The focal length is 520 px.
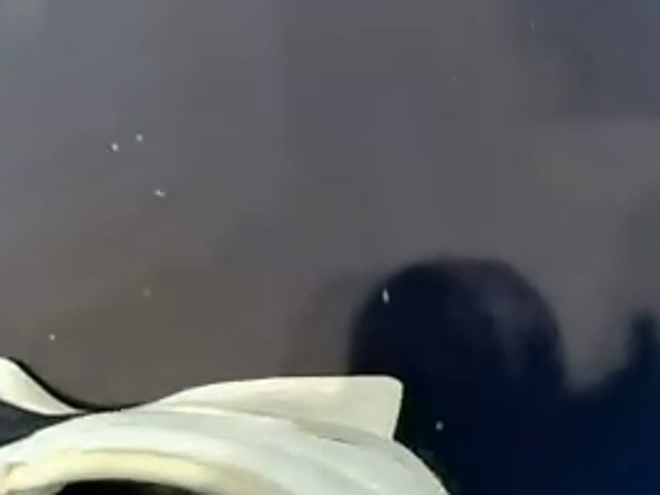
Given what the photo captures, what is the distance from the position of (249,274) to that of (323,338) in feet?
0.11

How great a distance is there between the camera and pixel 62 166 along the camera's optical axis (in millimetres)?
195

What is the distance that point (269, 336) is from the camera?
0.548 ft

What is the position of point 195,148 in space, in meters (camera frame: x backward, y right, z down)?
(-0.186, -0.051, -0.037)

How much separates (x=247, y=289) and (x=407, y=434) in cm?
7.1

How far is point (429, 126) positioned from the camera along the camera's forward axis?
17.6cm

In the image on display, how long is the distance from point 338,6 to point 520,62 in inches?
2.93

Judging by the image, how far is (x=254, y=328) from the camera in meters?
0.17

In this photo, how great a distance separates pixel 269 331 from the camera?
167 mm

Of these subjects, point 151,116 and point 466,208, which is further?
point 151,116

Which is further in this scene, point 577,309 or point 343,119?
point 343,119

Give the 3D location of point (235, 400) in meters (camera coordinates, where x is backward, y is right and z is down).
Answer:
(-0.158, -0.031, 0.046)

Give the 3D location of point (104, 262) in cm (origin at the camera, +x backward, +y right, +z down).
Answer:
(-18.2, -8.5, 0.2)

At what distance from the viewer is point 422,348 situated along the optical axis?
160 mm

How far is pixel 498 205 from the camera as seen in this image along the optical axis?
0.17 metres

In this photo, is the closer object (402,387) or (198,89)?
(402,387)

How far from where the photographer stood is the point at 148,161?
0.618ft

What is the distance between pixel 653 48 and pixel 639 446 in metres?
0.16

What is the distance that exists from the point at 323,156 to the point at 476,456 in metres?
0.11

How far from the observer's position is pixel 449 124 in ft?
0.58

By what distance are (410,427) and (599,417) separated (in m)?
0.06
